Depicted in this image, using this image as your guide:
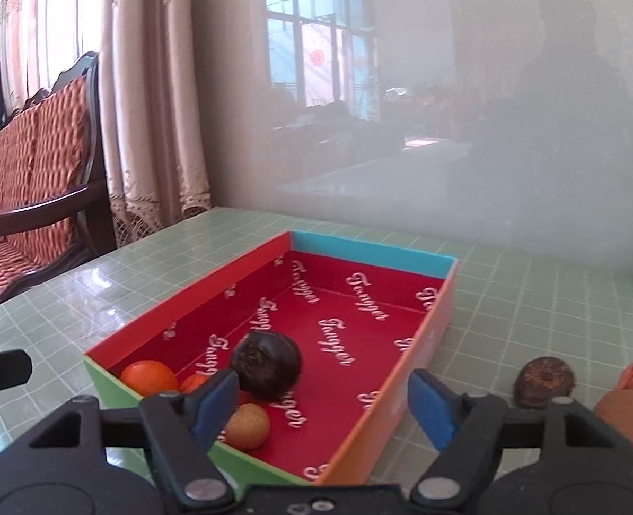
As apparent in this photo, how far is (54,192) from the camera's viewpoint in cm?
84.4

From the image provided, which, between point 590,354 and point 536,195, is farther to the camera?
point 536,195

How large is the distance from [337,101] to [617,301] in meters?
0.473

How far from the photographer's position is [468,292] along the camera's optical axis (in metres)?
0.375

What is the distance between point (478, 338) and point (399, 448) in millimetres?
135

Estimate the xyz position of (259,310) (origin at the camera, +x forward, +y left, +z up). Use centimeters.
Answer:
(35.6, 5.2, -4.8)

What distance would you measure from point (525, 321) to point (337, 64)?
1.478 ft

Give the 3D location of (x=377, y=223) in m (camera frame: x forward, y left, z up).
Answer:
(0.604, -0.094, 0.052)

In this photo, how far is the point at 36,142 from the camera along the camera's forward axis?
3.327 feet

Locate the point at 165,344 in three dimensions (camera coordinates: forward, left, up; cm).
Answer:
(26.4, 10.9, -6.1)

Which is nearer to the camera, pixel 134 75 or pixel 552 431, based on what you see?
pixel 552 431

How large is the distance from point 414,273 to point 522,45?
338 mm

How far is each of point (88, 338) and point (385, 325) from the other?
273 millimetres

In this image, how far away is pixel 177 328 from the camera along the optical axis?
27.4 centimetres

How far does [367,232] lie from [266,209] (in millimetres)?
251

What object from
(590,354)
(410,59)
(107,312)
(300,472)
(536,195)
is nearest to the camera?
(300,472)

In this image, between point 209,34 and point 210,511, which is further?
point 209,34

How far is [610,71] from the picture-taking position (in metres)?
0.338

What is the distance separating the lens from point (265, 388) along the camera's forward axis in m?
0.238

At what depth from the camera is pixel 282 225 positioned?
1.939ft

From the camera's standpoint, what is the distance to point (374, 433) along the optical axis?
17.4 cm

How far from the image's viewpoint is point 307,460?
0.665ft

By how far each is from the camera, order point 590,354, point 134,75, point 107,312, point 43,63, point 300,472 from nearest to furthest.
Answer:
1. point 300,472
2. point 590,354
3. point 107,312
4. point 134,75
5. point 43,63
